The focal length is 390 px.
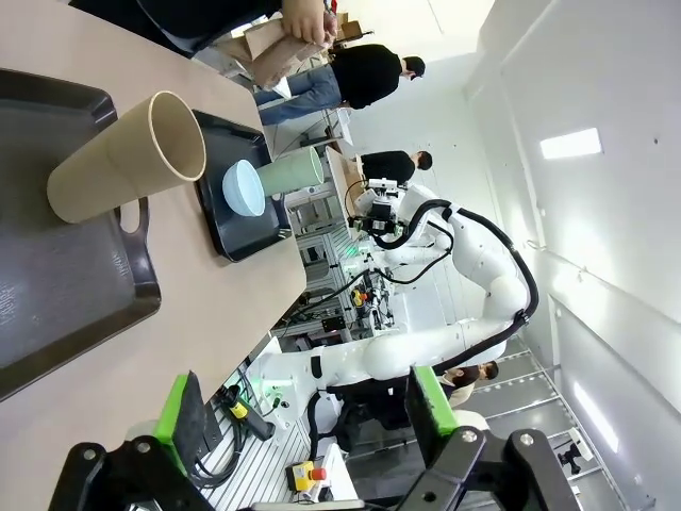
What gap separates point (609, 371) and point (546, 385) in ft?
4.44

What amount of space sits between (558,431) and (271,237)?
13.276ft

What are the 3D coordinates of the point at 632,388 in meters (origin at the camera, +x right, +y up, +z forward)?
(2.503, -1.036, 2.407)

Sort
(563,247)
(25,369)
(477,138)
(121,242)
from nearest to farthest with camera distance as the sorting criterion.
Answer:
(25,369)
(121,242)
(563,247)
(477,138)

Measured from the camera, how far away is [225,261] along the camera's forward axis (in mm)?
682

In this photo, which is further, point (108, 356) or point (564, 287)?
point (564, 287)

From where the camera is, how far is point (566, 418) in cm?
350.5

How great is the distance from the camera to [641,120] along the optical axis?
1.77m

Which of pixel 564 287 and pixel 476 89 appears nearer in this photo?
pixel 564 287

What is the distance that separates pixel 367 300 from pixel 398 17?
3579 millimetres

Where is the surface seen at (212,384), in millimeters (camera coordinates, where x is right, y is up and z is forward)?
(-179, -181, 539)

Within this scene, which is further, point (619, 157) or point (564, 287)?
point (564, 287)

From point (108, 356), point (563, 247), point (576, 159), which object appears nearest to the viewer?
point (108, 356)

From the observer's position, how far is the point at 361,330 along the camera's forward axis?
8.886ft

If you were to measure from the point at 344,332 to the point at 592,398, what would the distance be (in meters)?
2.71

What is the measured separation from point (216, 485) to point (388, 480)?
321.4 centimetres

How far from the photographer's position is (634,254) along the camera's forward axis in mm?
2204

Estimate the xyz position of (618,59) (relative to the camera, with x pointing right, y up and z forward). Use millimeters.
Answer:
(1864, 1330, 1755)

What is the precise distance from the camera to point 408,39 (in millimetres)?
4187

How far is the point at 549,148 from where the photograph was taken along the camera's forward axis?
3.15 meters

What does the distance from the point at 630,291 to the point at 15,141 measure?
130.44 inches

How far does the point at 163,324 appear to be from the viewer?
472 millimetres

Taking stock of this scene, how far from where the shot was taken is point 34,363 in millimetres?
254
